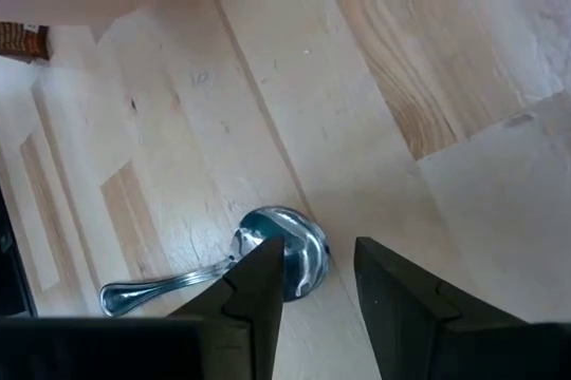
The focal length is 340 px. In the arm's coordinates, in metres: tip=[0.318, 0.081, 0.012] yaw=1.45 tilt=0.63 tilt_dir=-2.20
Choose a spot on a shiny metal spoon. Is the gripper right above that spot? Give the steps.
Shiny metal spoon: pixel (271, 222)
Going straight down, the gripper lands at: (351, 236)
Gap right in the image ≈ -0.028 m
Gap up in the image ≈ 0.005 m
Image right, in the arm's axes = (cos(yaw), sin(yaw)) = (cos(1.45), sin(1.45)) = (0.121, 0.993)
Image up, in the arm's axes = (-sin(yaw), cos(yaw)) = (-0.993, 0.121)
Move = gap right * image right + gap up * image up = -0.028 * (0.121, 0.993) + 0.005 * (-0.993, 0.121) = (-0.008, -0.027) m
Target = tip + move = (0.318, 0.081) + (-0.008, -0.027) = (0.310, 0.054) m
Distance to move = sqrt((-0.008)^2 + (-0.027)^2) = 0.028 m
Lined up (within 0.02 m)? 0.028 >= 0.02, so no
